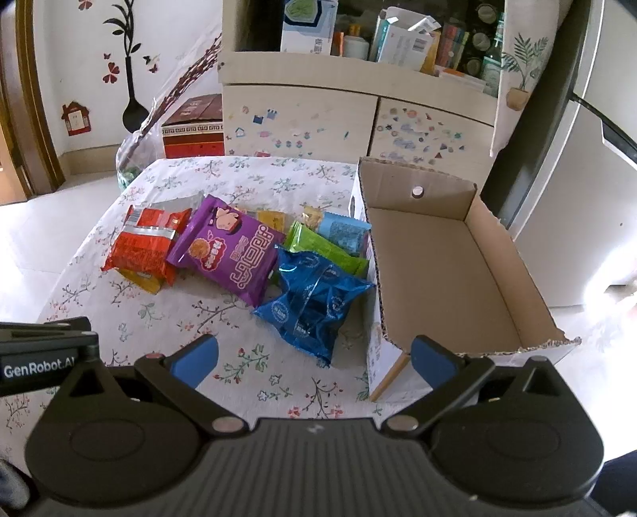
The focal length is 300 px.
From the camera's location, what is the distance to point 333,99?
0.437m

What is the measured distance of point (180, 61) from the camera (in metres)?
0.690

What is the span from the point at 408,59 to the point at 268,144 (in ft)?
0.948

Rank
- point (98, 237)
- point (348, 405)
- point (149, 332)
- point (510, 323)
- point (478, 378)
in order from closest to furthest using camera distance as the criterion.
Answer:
point (478, 378)
point (348, 405)
point (149, 332)
point (510, 323)
point (98, 237)

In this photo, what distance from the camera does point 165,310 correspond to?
0.278 meters

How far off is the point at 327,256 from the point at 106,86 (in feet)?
3.736

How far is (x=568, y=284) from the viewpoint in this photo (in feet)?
1.980

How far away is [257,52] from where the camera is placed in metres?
0.376

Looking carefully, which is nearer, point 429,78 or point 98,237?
point 98,237

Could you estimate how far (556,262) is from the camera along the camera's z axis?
54.9 centimetres

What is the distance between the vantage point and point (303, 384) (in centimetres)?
24.4

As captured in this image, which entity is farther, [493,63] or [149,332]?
[493,63]

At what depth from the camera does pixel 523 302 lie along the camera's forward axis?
28.1 centimetres

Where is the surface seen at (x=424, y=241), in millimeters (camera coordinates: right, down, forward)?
(147, -35, 379)

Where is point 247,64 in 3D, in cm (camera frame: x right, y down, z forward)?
(-11.0, -33.0, 39.0)

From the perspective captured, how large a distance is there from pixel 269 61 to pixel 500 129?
415 millimetres

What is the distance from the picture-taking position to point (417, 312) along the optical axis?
300 mm

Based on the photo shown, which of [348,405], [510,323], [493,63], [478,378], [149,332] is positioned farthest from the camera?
[493,63]

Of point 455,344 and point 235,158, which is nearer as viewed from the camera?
point 455,344

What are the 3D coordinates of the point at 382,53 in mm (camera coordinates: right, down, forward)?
(109, -346, 378)

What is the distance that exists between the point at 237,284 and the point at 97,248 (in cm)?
23.5

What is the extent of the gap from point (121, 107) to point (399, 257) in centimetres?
112.6

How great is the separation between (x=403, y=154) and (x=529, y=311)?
0.358m
